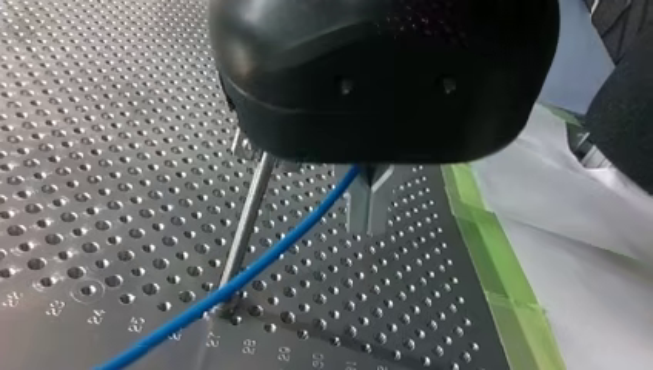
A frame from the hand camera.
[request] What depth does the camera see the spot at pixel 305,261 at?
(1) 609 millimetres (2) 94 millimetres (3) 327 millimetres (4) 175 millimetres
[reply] 3
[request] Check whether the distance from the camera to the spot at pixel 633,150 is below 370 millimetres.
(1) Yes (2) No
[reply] 2
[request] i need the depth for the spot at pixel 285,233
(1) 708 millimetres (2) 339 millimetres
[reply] 2
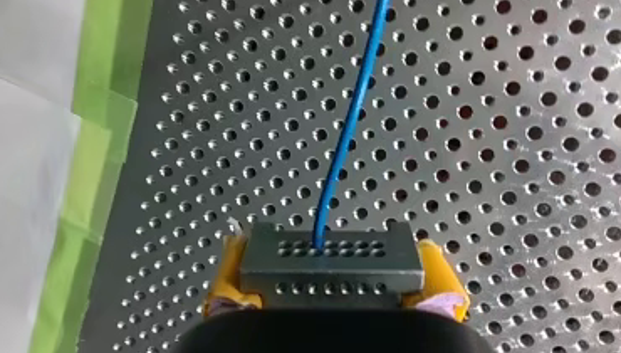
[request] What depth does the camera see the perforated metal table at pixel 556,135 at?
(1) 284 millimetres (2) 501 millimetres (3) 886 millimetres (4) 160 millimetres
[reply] 1
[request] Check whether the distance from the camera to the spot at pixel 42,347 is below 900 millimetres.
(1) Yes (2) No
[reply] 1
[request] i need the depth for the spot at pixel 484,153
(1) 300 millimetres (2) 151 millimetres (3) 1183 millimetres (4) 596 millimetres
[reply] 1
